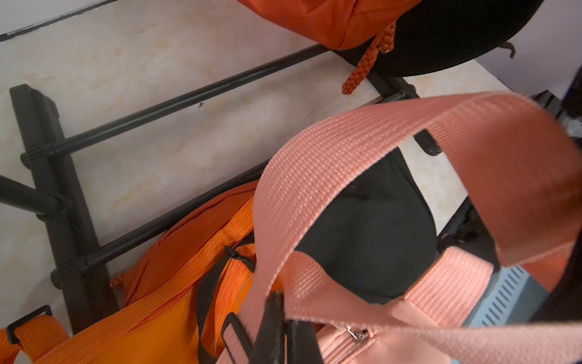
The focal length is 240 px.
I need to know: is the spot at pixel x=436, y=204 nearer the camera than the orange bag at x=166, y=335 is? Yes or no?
No
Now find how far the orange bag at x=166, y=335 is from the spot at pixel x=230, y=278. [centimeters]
Approximately 8.1 centimeters
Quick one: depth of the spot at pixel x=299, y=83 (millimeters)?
Approximately 455 millimeters
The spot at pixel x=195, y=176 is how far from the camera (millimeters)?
Approximately 363 millimeters
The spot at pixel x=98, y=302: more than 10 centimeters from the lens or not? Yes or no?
Yes
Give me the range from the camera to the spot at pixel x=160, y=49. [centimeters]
Approximately 42.8 centimeters
